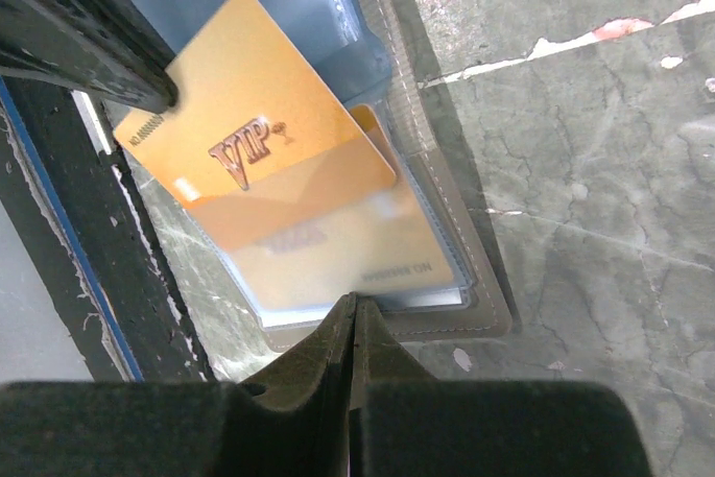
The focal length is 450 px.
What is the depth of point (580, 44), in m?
0.097
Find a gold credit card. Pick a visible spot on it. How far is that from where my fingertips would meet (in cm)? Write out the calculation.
Where the fingertips would meet: at (356, 305), depth ≈ 14.9 cm
Gold credit card: at (260, 153), depth ≈ 12.5 cm
Forward = object depth - fingertip depth = 12.5 - 14.9 = -2.4 cm
Right of the fingertips ≈ -2.6 cm
Down from the fingertips ≈ -4.5 cm
Distance = √(forward² + right² + down²) = √((-2.4)² + (-2.6)² + (-4.5)²) = 5.7 cm
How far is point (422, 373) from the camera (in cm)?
8.2
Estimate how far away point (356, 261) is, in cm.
14.0
